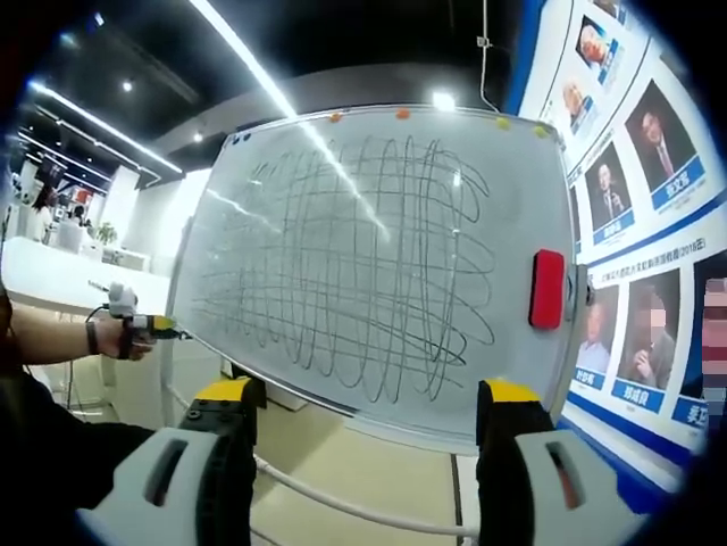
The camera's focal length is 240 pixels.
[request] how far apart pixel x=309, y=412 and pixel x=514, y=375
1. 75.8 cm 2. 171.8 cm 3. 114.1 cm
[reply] 2
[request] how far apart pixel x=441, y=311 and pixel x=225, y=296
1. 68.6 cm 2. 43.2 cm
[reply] 2
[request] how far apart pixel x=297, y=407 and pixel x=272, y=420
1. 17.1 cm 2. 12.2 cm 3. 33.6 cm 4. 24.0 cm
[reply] 4
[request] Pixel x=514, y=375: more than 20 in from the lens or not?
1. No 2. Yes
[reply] 1
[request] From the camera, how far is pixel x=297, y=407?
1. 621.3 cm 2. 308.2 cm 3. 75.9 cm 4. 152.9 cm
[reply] 4
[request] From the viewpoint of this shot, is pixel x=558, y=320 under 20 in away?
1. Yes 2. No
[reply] 1
